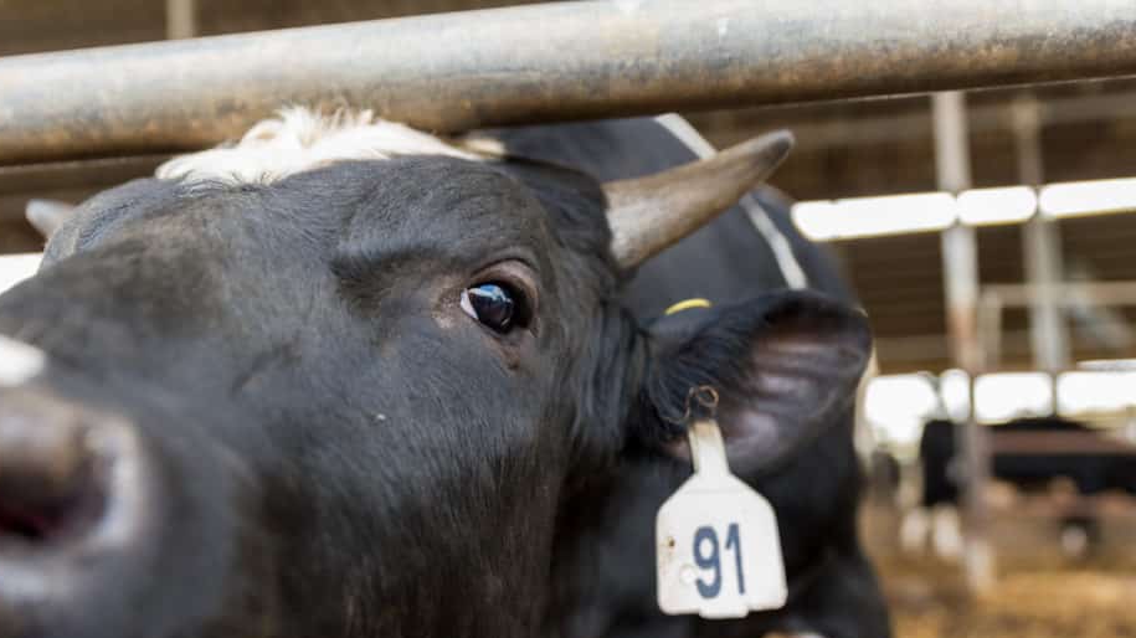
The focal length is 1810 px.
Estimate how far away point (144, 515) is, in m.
0.649
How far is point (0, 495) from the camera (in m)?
0.638
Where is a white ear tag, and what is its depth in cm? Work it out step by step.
Position in the image: (716, 540)
Endpoints: (702, 421), (726, 617)
Size in the image = sqrt((726 - 702)^2 + (617 - 421)^2) = 197 px
Actual size: about 10.5 cm
Distance from the camera = focal length * actual size / size in the image = 1810 * 10.5 / 197 = 96.5 cm
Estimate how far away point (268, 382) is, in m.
0.754
